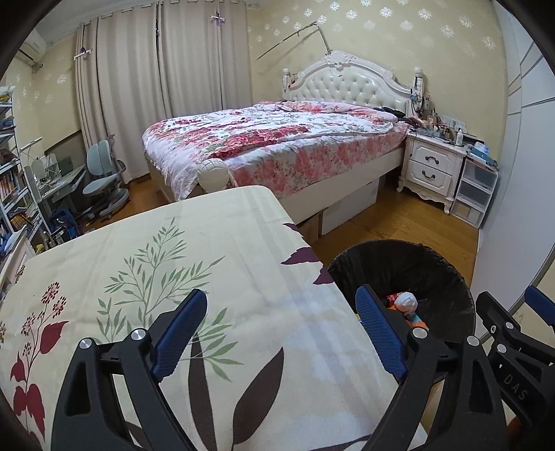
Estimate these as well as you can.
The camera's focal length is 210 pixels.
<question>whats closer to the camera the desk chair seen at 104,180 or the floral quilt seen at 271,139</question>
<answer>floral quilt</answer>
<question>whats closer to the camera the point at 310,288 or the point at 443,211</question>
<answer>point at 310,288</answer>
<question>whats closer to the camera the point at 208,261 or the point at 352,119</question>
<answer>point at 208,261</answer>
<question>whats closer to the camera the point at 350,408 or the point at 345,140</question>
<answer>point at 350,408</answer>
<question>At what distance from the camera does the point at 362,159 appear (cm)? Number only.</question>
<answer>109.2</answer>
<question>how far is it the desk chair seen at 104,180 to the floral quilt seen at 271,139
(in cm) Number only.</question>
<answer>200.6</answer>
